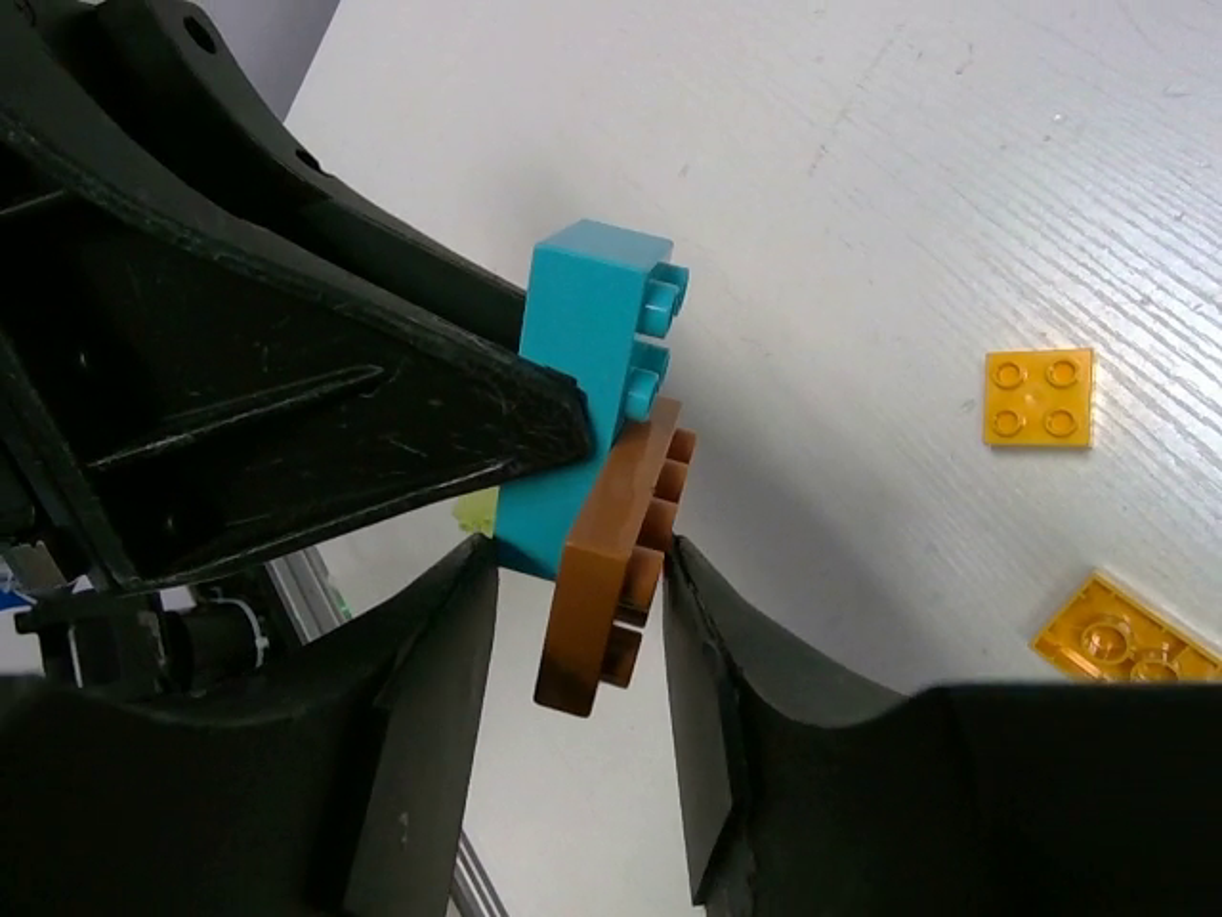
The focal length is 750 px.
Q: distance camera the orange lego located at (621,533)
[m] Roughly is fine. Digits only.
A: 0.12
